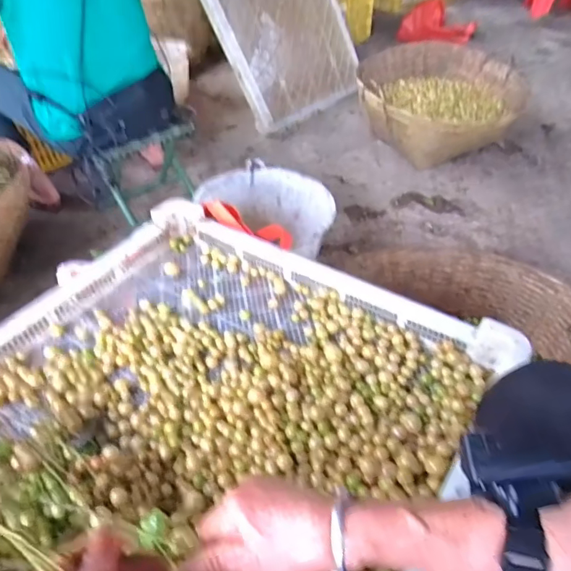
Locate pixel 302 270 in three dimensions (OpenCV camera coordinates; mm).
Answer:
(25, -21, 693)

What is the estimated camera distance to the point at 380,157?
1.431m

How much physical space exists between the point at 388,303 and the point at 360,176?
75.2 cm

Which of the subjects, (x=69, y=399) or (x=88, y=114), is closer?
(x=69, y=399)

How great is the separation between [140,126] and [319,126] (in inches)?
29.32

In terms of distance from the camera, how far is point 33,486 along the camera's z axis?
43.6cm

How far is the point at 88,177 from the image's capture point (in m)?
1.112

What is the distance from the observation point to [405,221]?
1.259 meters

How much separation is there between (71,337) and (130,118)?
619 millimetres

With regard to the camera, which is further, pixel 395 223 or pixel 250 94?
pixel 250 94

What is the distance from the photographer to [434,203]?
1.292 metres

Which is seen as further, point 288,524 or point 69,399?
point 69,399

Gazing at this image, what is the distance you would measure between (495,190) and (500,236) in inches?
7.28

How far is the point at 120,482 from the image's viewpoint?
1.536 ft

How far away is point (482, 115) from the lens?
1372 millimetres

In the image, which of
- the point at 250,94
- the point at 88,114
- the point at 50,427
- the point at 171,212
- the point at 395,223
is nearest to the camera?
the point at 50,427

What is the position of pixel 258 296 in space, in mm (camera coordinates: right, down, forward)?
(-40, 17, 695)

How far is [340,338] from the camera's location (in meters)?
0.619

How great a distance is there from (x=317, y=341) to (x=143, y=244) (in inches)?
12.82

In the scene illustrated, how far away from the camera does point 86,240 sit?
1.260 metres

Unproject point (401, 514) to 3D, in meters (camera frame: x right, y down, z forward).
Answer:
(0.075, 0.147, 0.305)

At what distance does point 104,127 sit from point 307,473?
0.898m

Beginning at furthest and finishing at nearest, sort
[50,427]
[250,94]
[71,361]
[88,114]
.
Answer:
1. [250,94]
2. [88,114]
3. [71,361]
4. [50,427]
